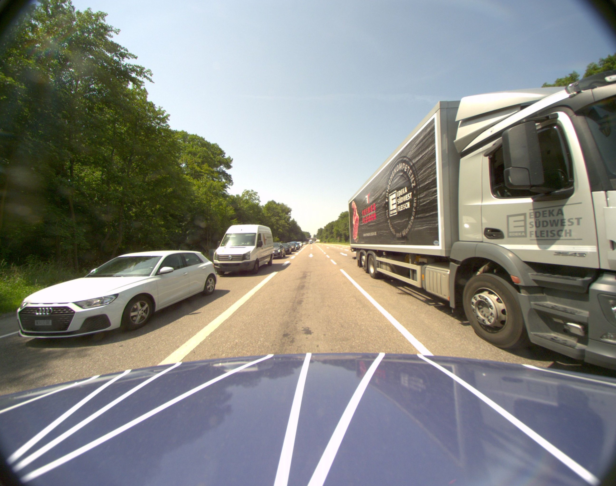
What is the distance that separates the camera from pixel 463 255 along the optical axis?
335cm

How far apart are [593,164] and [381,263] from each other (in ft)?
15.4

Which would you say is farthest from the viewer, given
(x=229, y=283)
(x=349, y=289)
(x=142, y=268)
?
(x=229, y=283)

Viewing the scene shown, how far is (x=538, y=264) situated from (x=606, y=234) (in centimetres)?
58

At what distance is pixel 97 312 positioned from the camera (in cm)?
352

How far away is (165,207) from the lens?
62.6 feet

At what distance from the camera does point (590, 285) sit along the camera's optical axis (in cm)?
195

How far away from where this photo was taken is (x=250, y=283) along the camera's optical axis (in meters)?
8.95

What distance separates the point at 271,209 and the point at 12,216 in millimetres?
60684

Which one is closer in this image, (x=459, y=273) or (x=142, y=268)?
(x=459, y=273)

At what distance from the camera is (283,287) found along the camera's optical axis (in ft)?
26.0

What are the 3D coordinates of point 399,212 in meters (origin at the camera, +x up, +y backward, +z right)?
(0.81, -5.38, 2.26)

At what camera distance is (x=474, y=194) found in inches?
127

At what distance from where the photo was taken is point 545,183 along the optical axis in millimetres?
3615

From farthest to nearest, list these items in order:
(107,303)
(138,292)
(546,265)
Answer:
(138,292) > (107,303) > (546,265)

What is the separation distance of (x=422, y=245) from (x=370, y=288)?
348cm

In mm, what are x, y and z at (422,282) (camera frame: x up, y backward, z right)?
(-783, -4517, 2365)

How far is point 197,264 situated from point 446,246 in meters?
6.18

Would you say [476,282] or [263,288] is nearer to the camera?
[476,282]

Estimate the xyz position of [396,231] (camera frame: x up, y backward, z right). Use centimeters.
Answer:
(36, -561, 226)

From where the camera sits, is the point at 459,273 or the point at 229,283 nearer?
the point at 459,273

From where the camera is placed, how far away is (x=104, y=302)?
3.58 metres

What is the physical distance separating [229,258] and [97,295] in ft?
20.2
